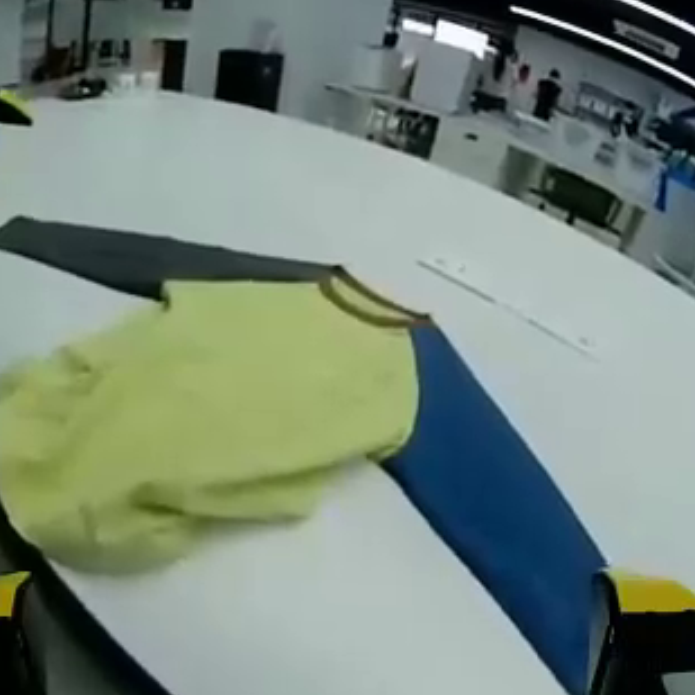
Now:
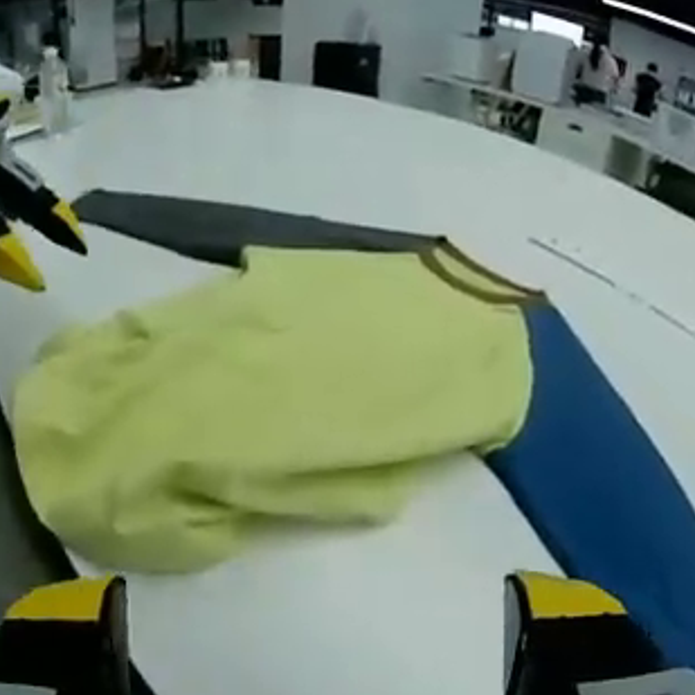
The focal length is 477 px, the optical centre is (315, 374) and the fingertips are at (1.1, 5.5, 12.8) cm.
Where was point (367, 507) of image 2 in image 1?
[292, 508]
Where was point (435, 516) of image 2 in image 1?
[345, 514]
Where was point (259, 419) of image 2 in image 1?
[196, 440]
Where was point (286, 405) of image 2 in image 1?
[217, 428]
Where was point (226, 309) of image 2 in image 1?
[155, 342]
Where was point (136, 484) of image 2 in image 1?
[105, 502]
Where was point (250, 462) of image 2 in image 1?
[200, 478]
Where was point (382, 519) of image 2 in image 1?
[303, 517]
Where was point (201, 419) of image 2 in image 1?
[150, 443]
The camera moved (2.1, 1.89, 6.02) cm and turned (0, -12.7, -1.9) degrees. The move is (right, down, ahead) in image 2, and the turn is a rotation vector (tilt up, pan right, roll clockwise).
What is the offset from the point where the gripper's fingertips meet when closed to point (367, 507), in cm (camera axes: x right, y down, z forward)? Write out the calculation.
Same point in image 1: (292, 508)
Lens distortion: too large to triangulate
Depth by eye ≈ 23.8 cm
Right of the camera ≈ 2.7 cm
Down from the camera ≈ 6.8 cm
Offset = (right, down, depth) − fingertips = (2.7, 6.8, 23.8) − (1.1, 5.5, 12.8) = (1.6, 1.3, 11.0) cm
Is that point where the fingertips would close? no
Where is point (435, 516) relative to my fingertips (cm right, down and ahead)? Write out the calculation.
Same point in image 1: (345, 514)
Lens distortion: too large to triangulate
Depth by eye ≈ 24.4 cm
Right of the camera ≈ 6.5 cm
Down from the camera ≈ 7.7 cm
Offset = (right, down, depth) − fingertips = (6.5, 7.7, 24.4) − (1.1, 5.5, 12.8) = (5.4, 2.2, 11.6) cm
Is that point where the fingertips would close? no
